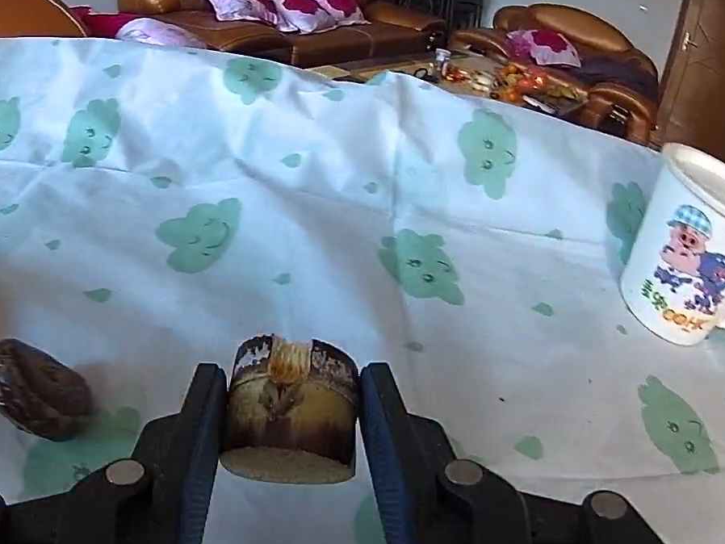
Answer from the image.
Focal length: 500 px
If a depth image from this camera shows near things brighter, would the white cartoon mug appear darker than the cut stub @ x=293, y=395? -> yes
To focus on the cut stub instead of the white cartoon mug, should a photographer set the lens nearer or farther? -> nearer
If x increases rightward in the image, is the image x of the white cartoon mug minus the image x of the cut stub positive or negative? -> positive
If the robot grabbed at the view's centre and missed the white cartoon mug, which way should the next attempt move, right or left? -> right
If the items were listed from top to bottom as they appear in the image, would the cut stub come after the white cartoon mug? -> yes
